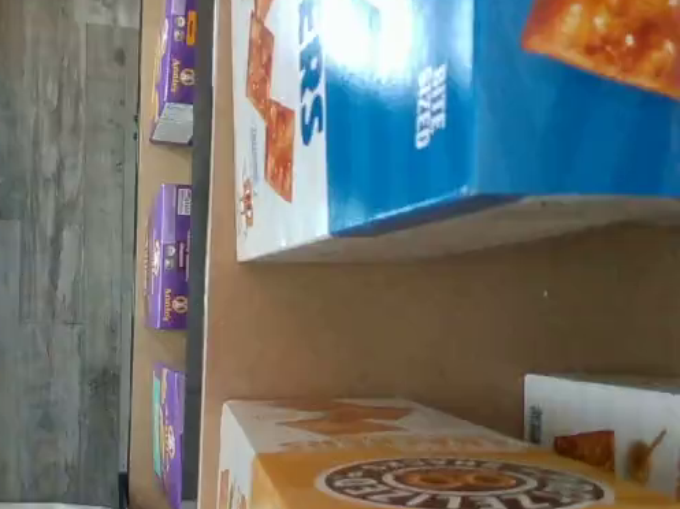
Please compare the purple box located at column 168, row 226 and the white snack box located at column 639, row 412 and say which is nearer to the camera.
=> the white snack box
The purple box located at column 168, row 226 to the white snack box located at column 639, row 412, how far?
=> 55.6 cm
